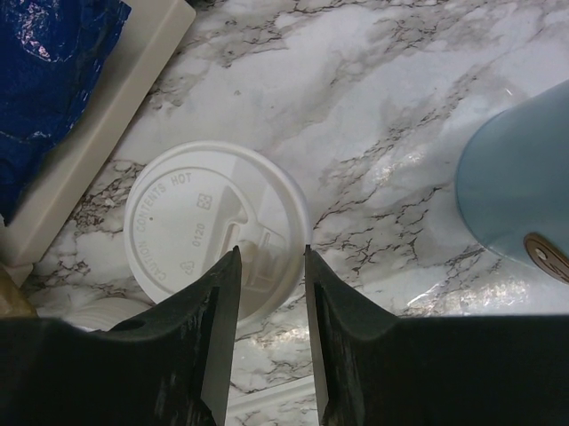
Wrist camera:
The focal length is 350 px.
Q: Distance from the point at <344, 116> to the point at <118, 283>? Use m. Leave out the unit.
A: 0.213
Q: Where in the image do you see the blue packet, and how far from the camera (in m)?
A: <44, 81>, 0.186 m
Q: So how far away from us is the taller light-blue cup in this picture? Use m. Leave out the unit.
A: 0.146
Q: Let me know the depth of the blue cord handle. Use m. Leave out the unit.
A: No blue cord handle in view.
